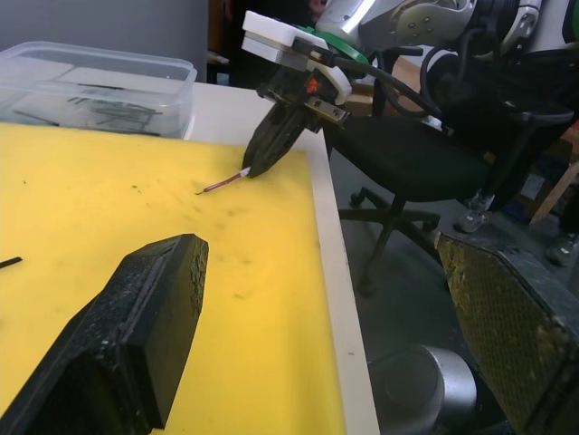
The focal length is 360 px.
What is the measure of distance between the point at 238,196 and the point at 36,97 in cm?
26.9

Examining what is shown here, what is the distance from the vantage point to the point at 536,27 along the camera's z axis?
33.2cm

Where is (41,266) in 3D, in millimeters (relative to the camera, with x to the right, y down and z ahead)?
(-156, 31, 223)

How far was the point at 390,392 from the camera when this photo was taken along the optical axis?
36.4 centimetres

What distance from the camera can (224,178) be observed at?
331 mm

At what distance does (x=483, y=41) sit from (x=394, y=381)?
34.6 centimetres

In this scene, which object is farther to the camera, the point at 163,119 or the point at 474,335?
the point at 163,119

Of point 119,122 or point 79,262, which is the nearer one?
point 79,262

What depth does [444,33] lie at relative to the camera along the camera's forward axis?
31.1cm

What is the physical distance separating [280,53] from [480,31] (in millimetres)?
198

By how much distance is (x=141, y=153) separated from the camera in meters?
0.348

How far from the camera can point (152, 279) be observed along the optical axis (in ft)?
0.223

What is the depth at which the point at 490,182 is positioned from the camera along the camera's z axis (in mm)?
1021

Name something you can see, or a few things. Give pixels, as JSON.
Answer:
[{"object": "office chair", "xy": [398, 163]}]

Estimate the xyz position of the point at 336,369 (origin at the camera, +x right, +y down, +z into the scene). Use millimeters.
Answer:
(28, 87, 203)

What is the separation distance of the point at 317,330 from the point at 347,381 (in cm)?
3.4

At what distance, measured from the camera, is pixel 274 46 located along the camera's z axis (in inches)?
10.38

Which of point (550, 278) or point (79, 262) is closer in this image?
point (550, 278)
